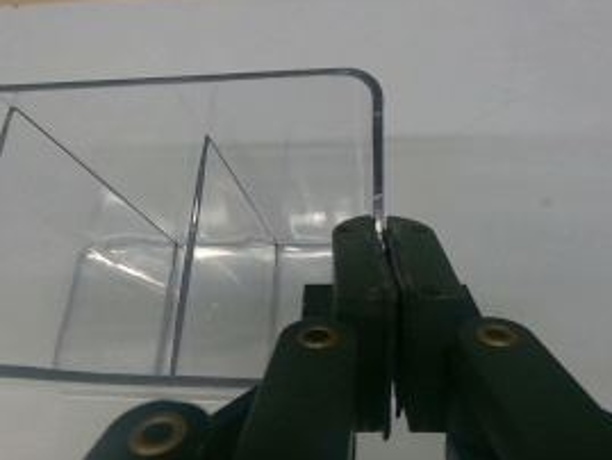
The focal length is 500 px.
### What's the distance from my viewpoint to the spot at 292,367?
Its depth is about 6.6 centimeters.

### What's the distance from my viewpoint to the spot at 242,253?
Its depth is about 19.7 centimeters.

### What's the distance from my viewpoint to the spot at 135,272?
Its depth is about 20.3 centimeters.

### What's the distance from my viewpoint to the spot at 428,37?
Its depth is about 22.3 centimeters.

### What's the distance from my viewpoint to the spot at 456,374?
Its depth is about 7.2 centimeters.

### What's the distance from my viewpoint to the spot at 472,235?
Its depth is about 18.6 centimeters.

